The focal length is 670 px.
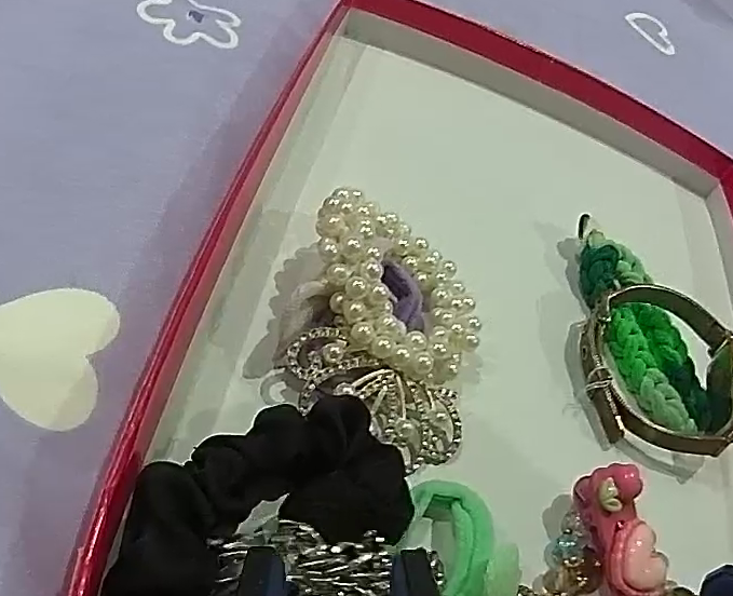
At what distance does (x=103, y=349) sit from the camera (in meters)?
0.153

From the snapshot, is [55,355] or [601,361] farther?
[601,361]

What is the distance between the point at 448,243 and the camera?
0.746 feet

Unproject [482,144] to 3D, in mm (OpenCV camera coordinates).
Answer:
(48, -65, 272)

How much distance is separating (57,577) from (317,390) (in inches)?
3.01

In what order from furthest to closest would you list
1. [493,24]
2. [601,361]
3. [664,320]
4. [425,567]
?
[493,24] → [664,320] → [601,361] → [425,567]

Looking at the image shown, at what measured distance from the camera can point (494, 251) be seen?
23.4cm

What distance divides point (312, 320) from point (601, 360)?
0.097m

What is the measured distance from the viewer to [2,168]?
0.563 ft

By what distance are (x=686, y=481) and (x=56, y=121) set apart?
0.235m

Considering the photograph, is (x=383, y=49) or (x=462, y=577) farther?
(x=383, y=49)

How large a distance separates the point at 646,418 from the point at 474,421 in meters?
0.058

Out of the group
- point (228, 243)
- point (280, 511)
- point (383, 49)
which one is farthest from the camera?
point (383, 49)

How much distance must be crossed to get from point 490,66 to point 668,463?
0.193 meters

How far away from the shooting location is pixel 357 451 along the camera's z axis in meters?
0.146

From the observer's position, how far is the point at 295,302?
170 mm

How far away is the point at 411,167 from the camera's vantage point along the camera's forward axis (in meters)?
0.246

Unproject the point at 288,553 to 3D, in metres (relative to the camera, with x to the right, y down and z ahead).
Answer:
(-0.016, 0.053, 0.131)

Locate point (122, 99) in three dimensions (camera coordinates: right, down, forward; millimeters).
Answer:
(-79, -68, 204)

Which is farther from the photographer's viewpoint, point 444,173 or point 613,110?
point 613,110

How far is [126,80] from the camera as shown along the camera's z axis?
210 mm

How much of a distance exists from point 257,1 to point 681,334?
22.1 cm

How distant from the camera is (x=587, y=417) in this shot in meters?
0.201
